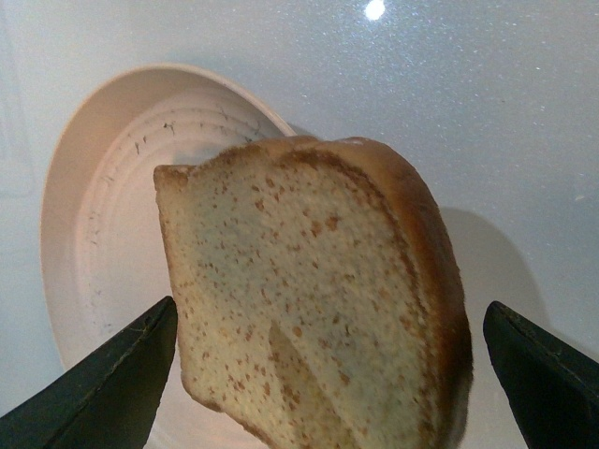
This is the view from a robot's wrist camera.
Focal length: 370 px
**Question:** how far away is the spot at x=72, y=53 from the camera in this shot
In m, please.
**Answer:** 0.253 m

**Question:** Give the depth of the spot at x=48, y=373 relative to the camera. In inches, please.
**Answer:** 12.6 in

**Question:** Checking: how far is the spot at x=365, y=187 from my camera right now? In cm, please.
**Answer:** 8.5 cm

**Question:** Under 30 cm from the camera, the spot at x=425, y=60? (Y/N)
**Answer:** Y

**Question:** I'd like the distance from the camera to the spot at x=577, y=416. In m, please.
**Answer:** 0.071 m

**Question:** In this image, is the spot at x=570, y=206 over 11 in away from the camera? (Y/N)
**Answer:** N

